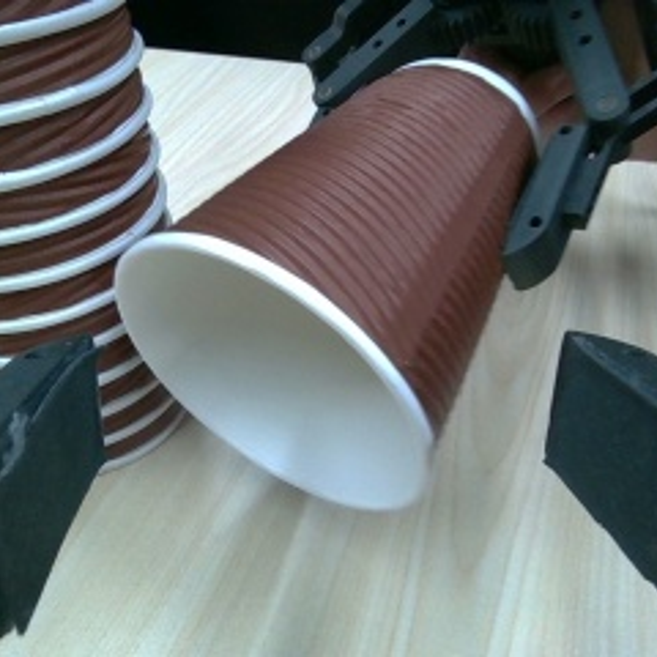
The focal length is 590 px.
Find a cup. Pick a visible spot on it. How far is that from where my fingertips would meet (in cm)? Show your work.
Where the fingertips would meet: at (322, 362), depth ≈ 11.2 cm
Cup: at (305, 297), depth ≈ 10.1 cm
Forward = object depth - fingertip depth = 10.1 - 11.2 = -1.1 cm
Right of the fingertips ≈ -0.4 cm
Down from the fingertips ≈ -1.2 cm
Distance = sqrt(forward^2 + right^2 + down^2) = sqrt((-1.1)^2 + (-0.4)^2 + (-1.2)^2) = 1.7 cm
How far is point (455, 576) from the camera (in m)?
0.177
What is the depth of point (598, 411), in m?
0.082
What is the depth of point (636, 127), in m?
0.150
